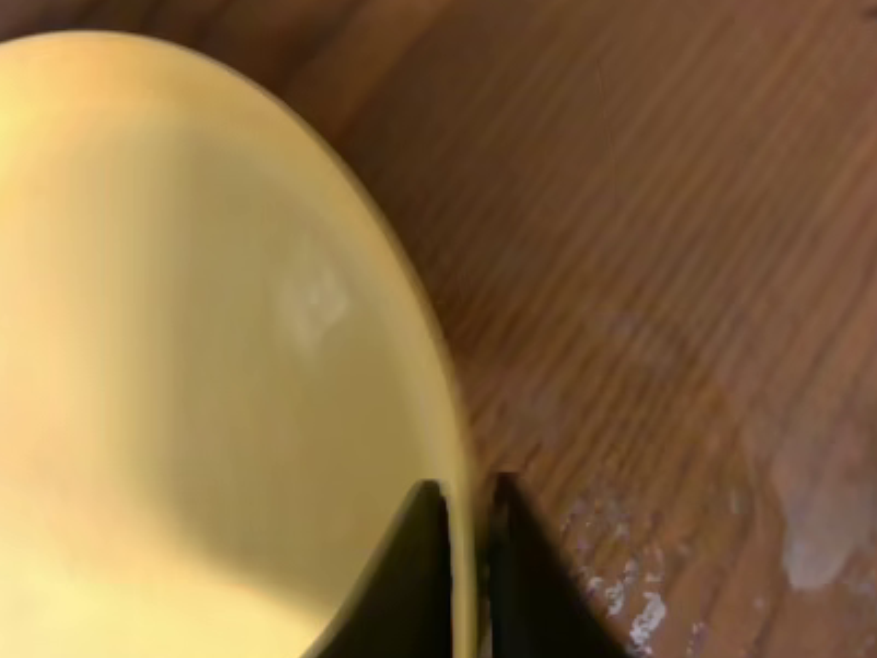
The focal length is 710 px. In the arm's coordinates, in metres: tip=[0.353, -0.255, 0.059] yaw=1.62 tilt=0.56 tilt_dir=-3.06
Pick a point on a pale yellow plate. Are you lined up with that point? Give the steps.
Pale yellow plate: at (108, 418)
Where the gripper would land: (454, 467)
Gap right in the picture ≈ -0.069 m
Gap up in the picture ≈ 0.011 m
Picture right, in the arm's axes = (cos(yaw), sin(yaw)) = (cos(1.62), sin(1.62)) = (-0.049, 0.999)
Picture up, in the arm's axes = (-sin(yaw), cos(yaw)) = (-0.999, -0.049)
Move = gap right × picture right + gap up × picture up = -0.069 × (-0.049, 0.999) + 0.011 × (-0.999, -0.049) = (-0.008, -0.069) m
Target = tip + move = (0.353, -0.255) + (-0.008, -0.069) = (0.345, -0.324) m
Distance to move = √((-0.008)² + (-0.069)²) = 0.069 m
Lined up (within 0.02 m)? 0.069 ≥ 0.02, so no
